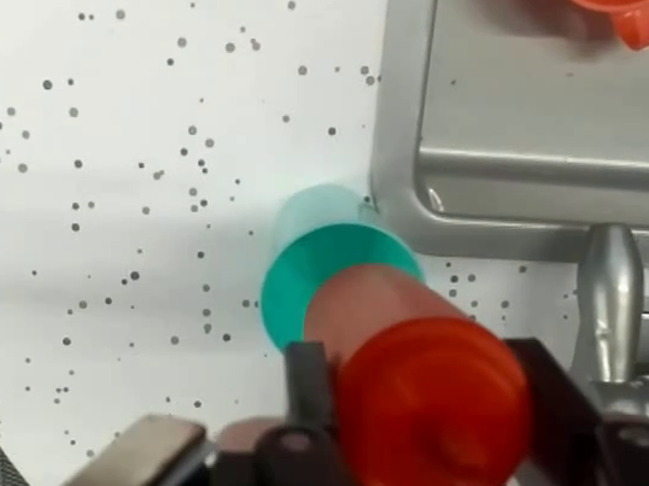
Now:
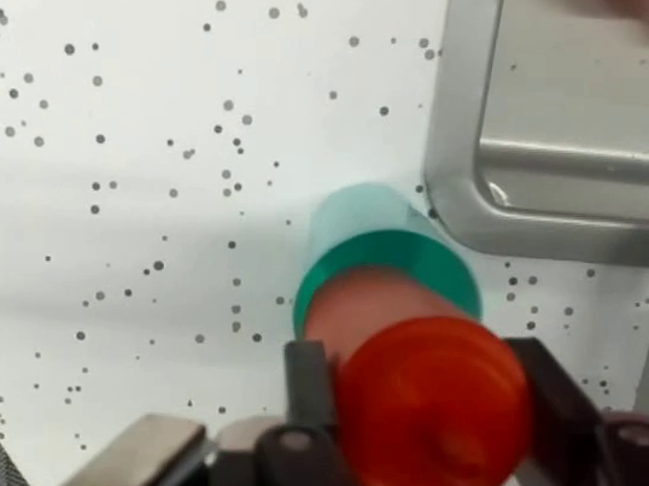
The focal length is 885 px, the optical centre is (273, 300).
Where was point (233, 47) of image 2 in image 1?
[194, 79]
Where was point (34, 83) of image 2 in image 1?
[16, 116]
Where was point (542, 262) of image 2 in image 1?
[478, 261]
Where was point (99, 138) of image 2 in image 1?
[77, 163]
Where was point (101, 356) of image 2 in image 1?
[86, 359]
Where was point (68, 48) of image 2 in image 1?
[46, 84]
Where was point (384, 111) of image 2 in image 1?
[331, 131]
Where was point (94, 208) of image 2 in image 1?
[75, 226]
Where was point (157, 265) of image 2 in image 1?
[133, 276]
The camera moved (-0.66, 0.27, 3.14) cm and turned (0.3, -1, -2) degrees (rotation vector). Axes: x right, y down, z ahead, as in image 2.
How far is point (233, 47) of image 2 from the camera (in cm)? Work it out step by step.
In image 1: (194, 79)
Lens distortion: small
Corrected for the turn = (194, 79) rotated by (-0.3, 1, 2) degrees = (217, 82)
Disparity in y = 82 - 47 = 35 px
Pixels from centre = 82 - 300 = -218 px
Depth = (focal length * move down - pixels from centre * move ahead) / disparity = (885 * 0.27 - (-218) * 3.14) / 35 = (238.95 - (-684.52)) / 35 = 923.47 / 35 = 26.4 cm
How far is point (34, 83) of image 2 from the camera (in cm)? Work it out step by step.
In image 1: (16, 116)
Lens distortion: small
Corrected for the turn = (16, 116) rotated by (-0.3, 1, 2) degrees = (39, 113)
Disparity in y = 113 - 83 = 30 px
Pixels from centre = 113 - 300 = -187 px
Depth = (focal length * move down - pixels from centre * move ahead) / disparity = (885 * 0.27 - (-187) * 3.14) / 30 = (238.95 - (-587.18)) / 30 = 826.13 / 30 = 27.5 cm
